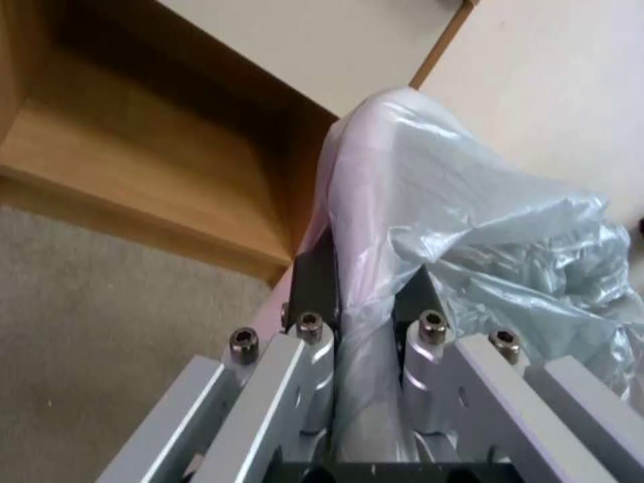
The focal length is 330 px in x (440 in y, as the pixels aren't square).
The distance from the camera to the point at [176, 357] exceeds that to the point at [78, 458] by 103mm.
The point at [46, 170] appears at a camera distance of 388mm.
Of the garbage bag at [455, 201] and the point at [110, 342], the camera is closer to the garbage bag at [455, 201].
